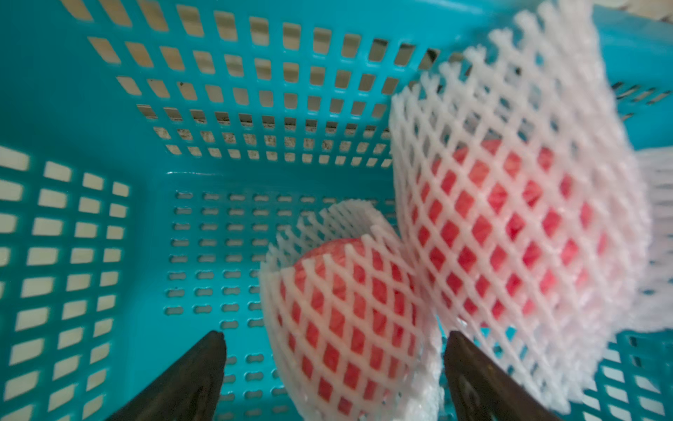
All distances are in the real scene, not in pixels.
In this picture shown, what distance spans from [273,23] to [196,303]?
0.456 feet

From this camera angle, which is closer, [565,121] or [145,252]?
[565,121]

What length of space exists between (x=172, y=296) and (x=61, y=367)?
0.151 ft

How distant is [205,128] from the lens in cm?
11.8

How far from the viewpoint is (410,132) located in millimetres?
99

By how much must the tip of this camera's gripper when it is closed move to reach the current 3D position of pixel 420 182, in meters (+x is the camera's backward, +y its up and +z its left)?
(0.000, 0.060, -0.034)

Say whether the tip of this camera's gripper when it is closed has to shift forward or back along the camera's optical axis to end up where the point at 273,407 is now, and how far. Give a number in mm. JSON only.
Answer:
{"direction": "forward", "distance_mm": 42}

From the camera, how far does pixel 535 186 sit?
0.253 feet

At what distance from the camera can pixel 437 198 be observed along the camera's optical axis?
0.09 metres

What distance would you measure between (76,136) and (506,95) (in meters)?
0.17

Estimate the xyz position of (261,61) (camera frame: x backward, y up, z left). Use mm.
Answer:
(-90, 53, 28)

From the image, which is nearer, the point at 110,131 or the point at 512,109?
the point at 512,109

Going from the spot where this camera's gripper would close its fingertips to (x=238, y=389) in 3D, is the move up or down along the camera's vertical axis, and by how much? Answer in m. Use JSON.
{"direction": "down", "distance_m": 0.047}

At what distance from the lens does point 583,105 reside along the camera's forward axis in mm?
70

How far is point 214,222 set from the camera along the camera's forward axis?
5.77 inches

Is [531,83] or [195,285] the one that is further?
[195,285]

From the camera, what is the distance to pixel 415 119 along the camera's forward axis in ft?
0.32

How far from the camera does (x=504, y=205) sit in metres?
0.08

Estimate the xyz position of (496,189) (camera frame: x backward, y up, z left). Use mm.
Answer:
(-80, 6, -55)

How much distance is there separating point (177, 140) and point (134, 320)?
0.312ft

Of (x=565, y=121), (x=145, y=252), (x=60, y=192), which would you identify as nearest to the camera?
(x=565, y=121)

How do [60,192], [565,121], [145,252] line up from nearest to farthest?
1. [565,121]
2. [60,192]
3. [145,252]

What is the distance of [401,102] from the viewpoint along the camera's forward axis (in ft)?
0.34

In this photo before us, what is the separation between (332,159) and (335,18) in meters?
0.08

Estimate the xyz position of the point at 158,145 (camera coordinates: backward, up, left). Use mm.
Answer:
(-127, 32, 95)

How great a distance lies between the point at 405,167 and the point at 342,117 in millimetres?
40

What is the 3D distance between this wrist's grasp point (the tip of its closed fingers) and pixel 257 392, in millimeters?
79
